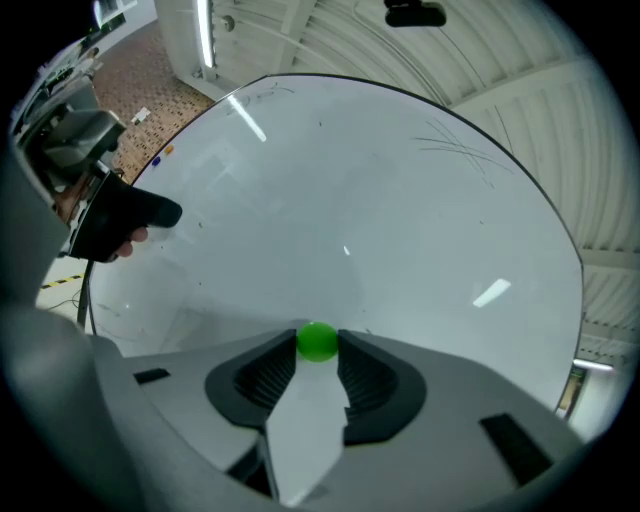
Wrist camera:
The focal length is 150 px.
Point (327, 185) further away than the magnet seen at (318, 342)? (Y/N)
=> Y
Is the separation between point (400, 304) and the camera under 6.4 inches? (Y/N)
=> Y
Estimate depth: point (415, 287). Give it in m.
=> about 0.109 metres
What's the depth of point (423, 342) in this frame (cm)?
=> about 9.7 centimetres
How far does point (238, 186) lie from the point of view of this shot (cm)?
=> about 15.2 centimetres
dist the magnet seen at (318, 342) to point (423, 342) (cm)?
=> about 8.4 centimetres
